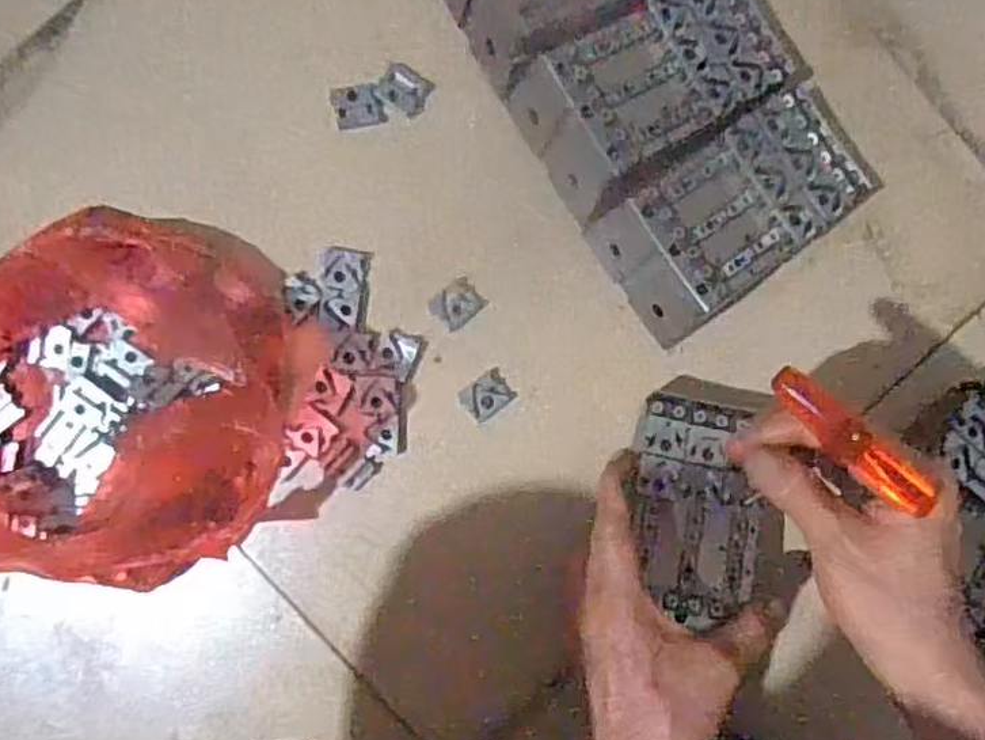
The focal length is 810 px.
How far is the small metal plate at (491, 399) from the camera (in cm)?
49.2
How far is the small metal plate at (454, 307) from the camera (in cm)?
48.9
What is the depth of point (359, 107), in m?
0.478
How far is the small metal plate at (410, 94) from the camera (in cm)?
47.9
